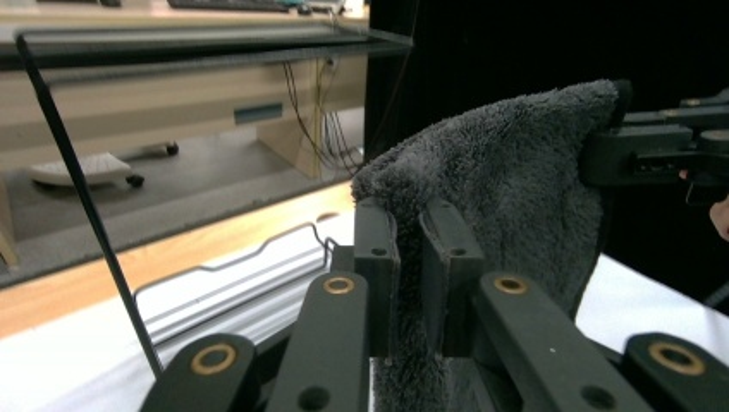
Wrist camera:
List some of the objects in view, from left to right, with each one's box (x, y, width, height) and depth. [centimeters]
1. wooden desk: [0, 0, 366, 264]; 117.6 cm
2. wooden desk: [0, 182, 354, 156]; 38.0 cm
3. office chair base: [29, 153, 115, 34]; 152.4 cm

